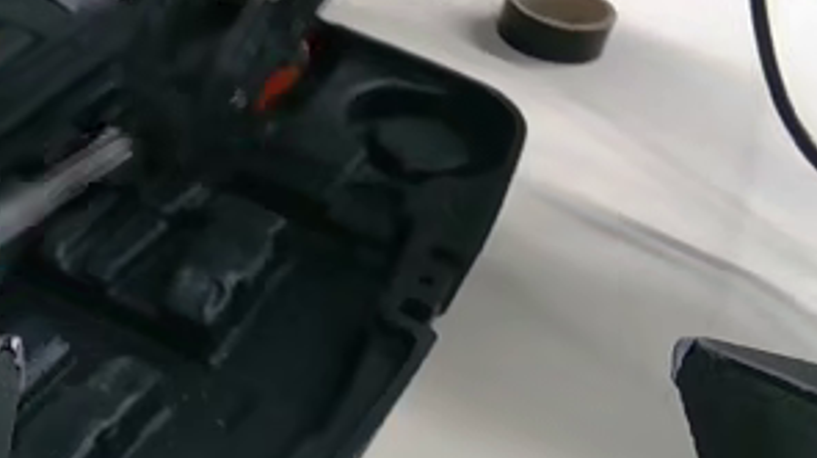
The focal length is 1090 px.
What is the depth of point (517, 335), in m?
0.313
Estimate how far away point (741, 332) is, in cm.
33.4
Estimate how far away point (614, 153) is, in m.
0.402
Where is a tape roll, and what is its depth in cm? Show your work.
Pixel: (561, 12)
Opposite edges: (504, 5), (605, 35)
Size in pixels = sqrt((605 - 504)^2 + (35 - 5)^2) = 105 px
Physical size ≈ 4.3 cm
Distance from the camera = focal length * physical size / size in pixels = 1090 * 4.3 / 105 = 44.6 cm
